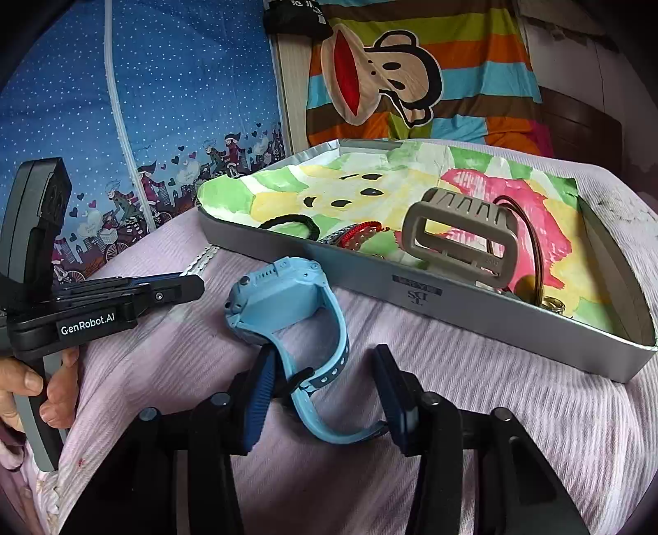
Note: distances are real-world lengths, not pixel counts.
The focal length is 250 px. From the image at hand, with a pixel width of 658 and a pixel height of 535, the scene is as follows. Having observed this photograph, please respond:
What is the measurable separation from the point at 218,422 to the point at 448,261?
12.3 centimetres

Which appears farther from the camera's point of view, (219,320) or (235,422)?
(219,320)

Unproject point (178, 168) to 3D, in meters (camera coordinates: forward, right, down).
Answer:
(0.670, -0.482, -0.390)

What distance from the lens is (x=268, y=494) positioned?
7.1 cm

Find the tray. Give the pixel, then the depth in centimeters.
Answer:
[452,296], 9.9 centimeters

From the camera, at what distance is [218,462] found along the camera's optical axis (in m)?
0.05

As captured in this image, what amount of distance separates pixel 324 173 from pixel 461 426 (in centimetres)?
29.8

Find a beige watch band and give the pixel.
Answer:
[457,235]

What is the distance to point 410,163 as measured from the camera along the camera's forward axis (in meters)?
0.28

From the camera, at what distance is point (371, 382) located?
10.5cm

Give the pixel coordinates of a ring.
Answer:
[553, 305]

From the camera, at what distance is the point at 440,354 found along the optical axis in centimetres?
10.6

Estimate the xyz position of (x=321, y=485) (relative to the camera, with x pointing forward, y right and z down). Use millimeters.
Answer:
(75, -1, 76)

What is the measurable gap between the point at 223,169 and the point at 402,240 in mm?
904

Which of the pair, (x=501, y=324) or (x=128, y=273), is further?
(x=128, y=273)

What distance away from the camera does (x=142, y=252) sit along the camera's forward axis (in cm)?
18.8

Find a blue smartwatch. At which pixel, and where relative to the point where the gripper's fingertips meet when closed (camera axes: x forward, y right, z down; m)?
(284,301), offset (-0.011, -0.020, -0.030)

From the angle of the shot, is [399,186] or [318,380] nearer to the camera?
[318,380]

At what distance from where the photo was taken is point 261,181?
0.790 feet

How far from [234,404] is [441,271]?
0.378ft

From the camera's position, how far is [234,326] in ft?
0.37
